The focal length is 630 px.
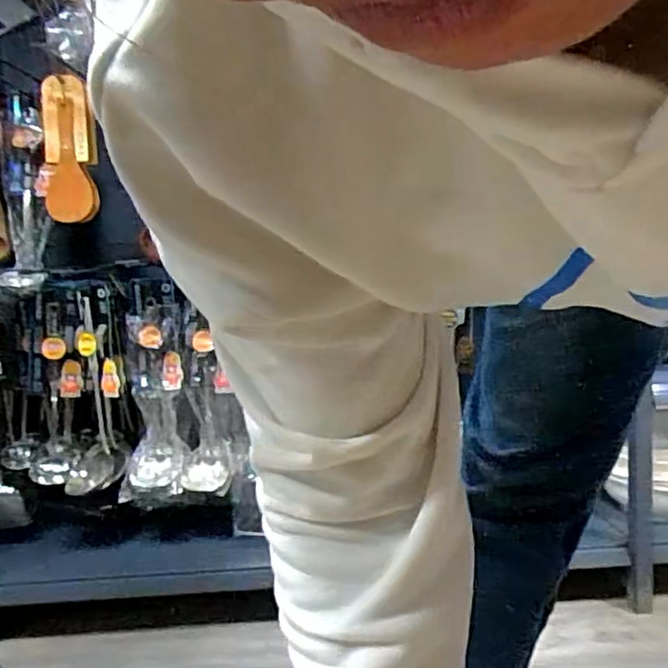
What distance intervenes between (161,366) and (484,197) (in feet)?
3.355

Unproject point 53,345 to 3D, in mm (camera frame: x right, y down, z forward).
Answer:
(-507, 21, 1160)

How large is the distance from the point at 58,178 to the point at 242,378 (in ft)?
2.911

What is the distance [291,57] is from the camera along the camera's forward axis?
0.189 metres

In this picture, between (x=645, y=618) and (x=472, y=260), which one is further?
(x=645, y=618)

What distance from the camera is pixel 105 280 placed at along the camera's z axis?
1158 mm

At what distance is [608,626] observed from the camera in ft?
3.689

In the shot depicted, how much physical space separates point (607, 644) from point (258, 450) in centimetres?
105.1

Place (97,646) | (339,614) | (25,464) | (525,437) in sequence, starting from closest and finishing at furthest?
1. (339,614)
2. (525,437)
3. (97,646)
4. (25,464)

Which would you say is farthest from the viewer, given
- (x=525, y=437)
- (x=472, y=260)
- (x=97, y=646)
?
(x=97, y=646)

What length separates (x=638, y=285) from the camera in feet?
0.715

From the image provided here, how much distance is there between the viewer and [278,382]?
12.06 inches

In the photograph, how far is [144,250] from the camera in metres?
1.198

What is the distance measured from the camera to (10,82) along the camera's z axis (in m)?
1.134

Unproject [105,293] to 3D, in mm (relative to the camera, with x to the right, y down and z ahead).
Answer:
(-414, -73, 1159)

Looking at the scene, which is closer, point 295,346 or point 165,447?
point 295,346

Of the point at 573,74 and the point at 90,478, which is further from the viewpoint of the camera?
the point at 90,478

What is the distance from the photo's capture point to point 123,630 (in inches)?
41.63

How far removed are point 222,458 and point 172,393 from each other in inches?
6.06

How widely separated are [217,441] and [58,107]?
64.0cm

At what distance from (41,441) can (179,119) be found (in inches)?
48.67

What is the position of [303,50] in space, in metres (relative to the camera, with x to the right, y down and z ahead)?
(-0.009, -0.084, 0.188)

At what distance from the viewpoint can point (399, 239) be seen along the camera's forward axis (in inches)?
9.36
